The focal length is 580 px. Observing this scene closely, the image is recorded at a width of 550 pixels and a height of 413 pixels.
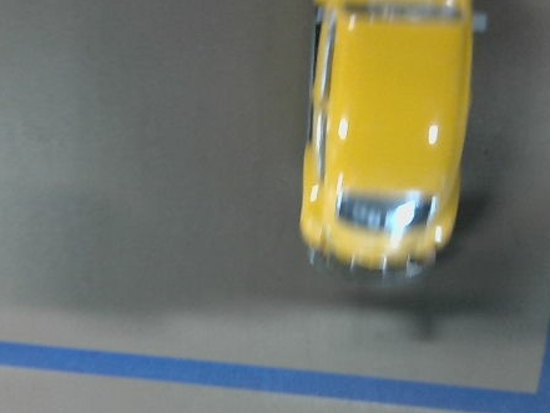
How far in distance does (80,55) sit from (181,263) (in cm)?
7.6

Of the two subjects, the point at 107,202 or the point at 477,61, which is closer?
the point at 477,61

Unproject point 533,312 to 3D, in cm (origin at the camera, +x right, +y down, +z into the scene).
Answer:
(8.9, 3.6, 19.7)

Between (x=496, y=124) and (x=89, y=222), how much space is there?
5.52 inches

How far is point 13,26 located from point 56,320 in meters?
0.10

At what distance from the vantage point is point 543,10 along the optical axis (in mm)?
177

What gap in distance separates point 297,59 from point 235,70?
0.02 meters

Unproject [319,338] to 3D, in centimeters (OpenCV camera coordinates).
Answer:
(1.6, 4.7, 20.6)

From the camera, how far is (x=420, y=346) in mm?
204

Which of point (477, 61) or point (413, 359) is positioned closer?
point (477, 61)

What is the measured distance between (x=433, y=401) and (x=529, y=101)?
0.11 m

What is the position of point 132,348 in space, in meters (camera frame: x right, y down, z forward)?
(-0.053, 0.053, 0.214)

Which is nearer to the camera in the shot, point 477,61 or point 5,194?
point 477,61

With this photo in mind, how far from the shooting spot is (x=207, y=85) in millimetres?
192

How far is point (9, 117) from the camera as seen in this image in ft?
0.66

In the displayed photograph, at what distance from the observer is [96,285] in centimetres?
20.9

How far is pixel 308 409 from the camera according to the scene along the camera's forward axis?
0.696ft

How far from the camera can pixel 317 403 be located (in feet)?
0.69

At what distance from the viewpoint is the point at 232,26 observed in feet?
0.61

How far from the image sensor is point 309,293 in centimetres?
20.4
